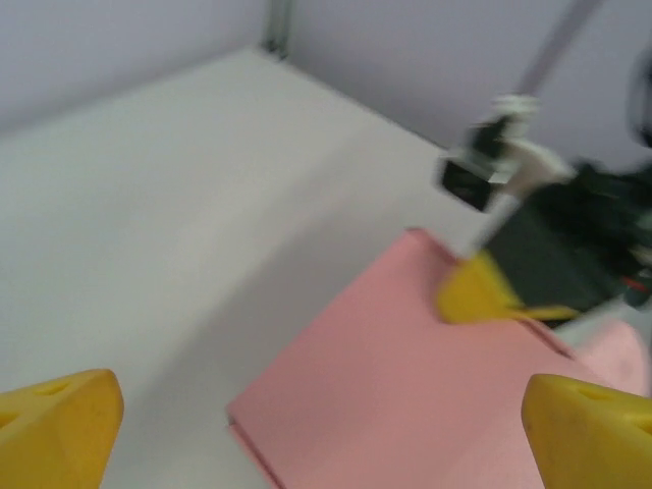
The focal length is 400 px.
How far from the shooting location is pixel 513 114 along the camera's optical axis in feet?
0.77

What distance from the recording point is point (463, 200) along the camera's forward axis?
28.4 cm

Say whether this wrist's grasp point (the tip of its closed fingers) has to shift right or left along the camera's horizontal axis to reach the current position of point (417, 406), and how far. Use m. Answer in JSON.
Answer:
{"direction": "right", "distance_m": 0.044}

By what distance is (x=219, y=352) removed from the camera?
338 millimetres

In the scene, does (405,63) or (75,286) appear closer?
(75,286)

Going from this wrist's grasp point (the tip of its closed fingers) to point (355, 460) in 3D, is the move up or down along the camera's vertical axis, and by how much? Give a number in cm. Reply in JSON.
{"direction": "down", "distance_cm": 6.7}

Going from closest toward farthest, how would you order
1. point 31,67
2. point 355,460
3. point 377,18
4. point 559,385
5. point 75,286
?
1. point 559,385
2. point 355,460
3. point 75,286
4. point 31,67
5. point 377,18

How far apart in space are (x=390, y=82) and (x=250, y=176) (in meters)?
0.35

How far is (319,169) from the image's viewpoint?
0.52 meters

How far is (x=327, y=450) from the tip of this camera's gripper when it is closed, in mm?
117

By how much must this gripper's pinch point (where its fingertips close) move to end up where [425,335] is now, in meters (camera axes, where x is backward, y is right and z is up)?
(-0.111, 0.051, -0.012)

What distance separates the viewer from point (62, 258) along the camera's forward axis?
364 millimetres

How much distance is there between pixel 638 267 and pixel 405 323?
0.373ft

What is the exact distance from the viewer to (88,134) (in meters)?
0.48

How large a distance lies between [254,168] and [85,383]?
1.422 ft

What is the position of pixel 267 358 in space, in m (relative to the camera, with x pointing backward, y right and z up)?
(-0.343, -0.047, -0.098)

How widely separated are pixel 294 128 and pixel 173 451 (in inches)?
16.83

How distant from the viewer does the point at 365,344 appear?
209 millimetres

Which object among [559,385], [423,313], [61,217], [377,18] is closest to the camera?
[559,385]

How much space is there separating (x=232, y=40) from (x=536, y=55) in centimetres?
49.0

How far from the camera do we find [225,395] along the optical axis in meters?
0.32

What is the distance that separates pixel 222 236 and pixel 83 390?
1.132ft

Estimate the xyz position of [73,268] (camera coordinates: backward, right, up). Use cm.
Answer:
(-36.0, -22.6, -2.2)

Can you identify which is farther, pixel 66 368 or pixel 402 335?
pixel 66 368

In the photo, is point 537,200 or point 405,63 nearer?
point 537,200

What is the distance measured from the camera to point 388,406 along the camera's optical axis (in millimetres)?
194

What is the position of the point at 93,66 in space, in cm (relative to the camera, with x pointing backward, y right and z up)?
(-51.6, -29.9, 23.2)
